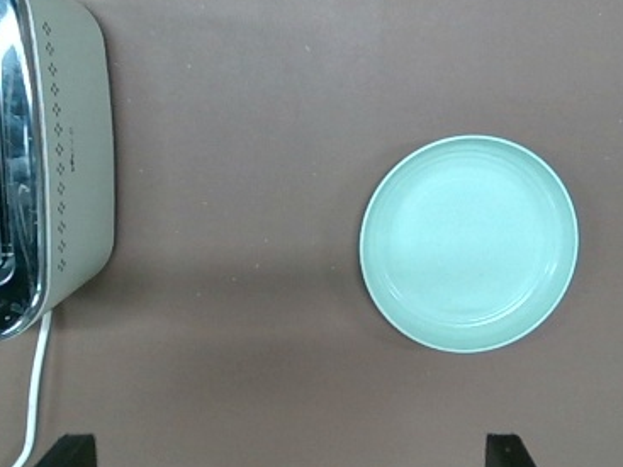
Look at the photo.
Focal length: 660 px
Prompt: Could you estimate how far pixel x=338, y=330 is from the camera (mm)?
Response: Approximately 621 mm.

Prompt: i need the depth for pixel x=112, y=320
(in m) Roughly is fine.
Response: Approximately 0.62 m.

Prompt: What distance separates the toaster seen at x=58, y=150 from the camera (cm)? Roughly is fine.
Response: Approximately 44 cm.

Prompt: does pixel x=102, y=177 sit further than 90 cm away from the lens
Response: No.

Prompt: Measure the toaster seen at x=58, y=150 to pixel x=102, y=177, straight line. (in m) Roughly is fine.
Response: Approximately 0.10 m.

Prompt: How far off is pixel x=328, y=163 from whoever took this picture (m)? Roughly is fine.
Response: Approximately 0.59 m.

